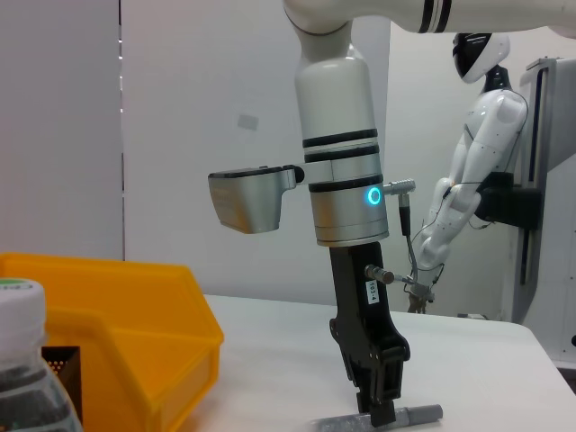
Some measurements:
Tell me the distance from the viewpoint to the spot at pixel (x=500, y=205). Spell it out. one hundred ninety centimetres
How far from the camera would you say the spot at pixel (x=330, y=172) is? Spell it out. forty-one centimetres
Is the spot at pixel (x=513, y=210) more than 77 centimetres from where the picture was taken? yes
